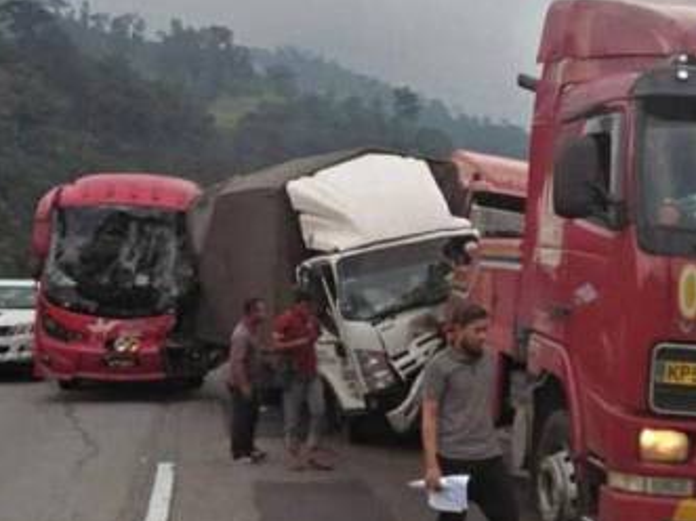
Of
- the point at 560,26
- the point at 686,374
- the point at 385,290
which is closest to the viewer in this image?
the point at 686,374

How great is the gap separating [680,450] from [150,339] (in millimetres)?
11537

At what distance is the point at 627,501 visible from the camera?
21.1ft

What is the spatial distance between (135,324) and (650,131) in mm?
11331

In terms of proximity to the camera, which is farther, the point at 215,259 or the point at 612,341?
the point at 215,259

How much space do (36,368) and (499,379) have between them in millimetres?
10504

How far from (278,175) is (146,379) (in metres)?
3.54

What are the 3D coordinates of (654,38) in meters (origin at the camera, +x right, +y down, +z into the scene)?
(1.79, -1.29, 7.86)

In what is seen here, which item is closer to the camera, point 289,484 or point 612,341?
point 612,341

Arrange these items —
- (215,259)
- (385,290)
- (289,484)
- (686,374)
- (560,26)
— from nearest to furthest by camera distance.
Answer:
(686,374), (560,26), (289,484), (385,290), (215,259)

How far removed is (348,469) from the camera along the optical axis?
11.6 meters

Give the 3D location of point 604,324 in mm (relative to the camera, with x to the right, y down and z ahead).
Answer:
(1290, 323, 6781)

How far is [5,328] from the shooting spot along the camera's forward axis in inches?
780

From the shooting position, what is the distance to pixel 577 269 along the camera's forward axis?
7396mm

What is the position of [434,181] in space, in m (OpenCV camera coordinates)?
(0.98, -0.90, 15.34)

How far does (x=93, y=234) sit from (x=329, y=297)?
223 inches

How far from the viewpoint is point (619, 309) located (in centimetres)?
659

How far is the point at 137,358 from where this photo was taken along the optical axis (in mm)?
17049

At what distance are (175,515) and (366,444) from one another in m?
4.34

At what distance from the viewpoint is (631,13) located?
8120 mm

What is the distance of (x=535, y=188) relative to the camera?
28.8 feet

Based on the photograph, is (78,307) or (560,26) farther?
(78,307)

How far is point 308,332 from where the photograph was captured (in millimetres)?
12133
